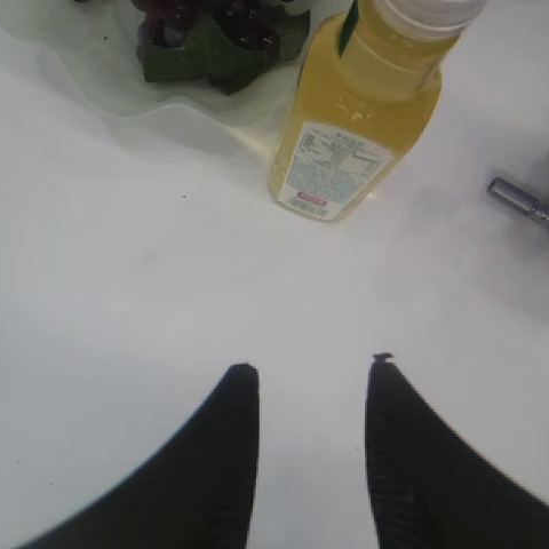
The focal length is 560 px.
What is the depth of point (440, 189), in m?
0.381
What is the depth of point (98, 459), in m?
0.309
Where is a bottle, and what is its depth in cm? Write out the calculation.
Location: (370, 74)
Endpoints: (305, 65), (426, 123)
Apparent span = √((426 − 305)² + (123 − 65)²) = 134 px
Actual span ≈ 5.6 cm
Distance = focal length × actual span ÷ apparent span = 560 × 5.6 ÷ 134 = 23.4 cm
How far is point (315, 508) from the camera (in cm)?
32.5
